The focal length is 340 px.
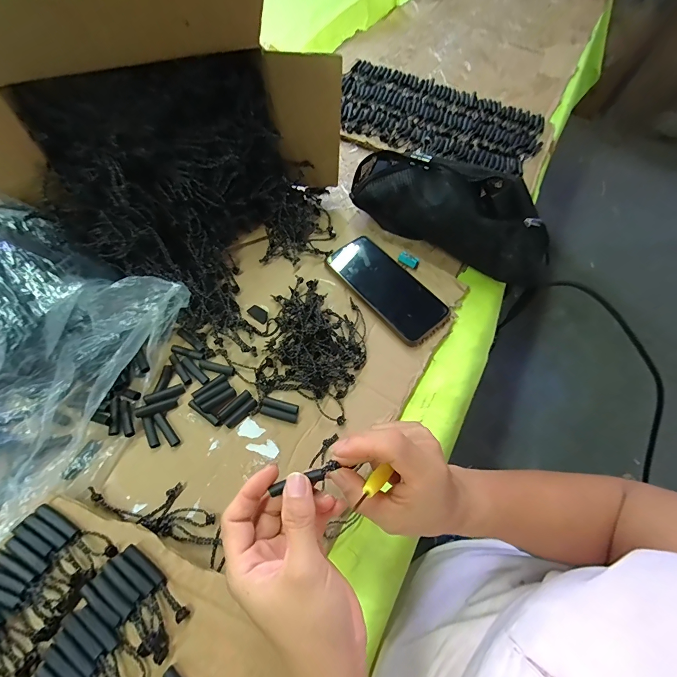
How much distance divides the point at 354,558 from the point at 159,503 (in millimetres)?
181

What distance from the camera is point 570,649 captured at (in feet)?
0.62

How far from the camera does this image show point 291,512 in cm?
20.5

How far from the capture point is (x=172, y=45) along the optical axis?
12.52 inches

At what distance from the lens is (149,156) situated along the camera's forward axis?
1.221 feet

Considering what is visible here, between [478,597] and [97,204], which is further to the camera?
[97,204]

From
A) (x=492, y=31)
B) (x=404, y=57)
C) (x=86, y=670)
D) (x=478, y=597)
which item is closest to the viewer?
(x=86, y=670)

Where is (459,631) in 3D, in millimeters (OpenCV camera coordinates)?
(96, 232, 271)

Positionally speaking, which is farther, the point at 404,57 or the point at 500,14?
the point at 500,14

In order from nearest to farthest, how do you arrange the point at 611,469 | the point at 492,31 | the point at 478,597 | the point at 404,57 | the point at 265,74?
the point at 478,597 < the point at 265,74 < the point at 404,57 < the point at 492,31 < the point at 611,469

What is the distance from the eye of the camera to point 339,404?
365mm

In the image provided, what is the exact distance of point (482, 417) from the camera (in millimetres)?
1325

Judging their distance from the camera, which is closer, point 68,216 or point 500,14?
point 68,216

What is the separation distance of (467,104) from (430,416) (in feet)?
2.02

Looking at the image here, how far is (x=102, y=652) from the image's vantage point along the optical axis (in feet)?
0.79

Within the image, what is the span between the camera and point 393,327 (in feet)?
1.34

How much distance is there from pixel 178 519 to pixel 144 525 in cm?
2.5

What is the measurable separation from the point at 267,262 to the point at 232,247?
2.00 inches

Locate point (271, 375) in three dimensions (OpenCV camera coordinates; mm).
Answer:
(-71, 40, 366)

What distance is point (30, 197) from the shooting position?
14.44 inches

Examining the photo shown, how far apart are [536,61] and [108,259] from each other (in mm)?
996

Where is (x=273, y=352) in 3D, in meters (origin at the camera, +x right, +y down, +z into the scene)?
(-0.071, 0.015, 0.376)

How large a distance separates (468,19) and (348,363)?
101.9 cm
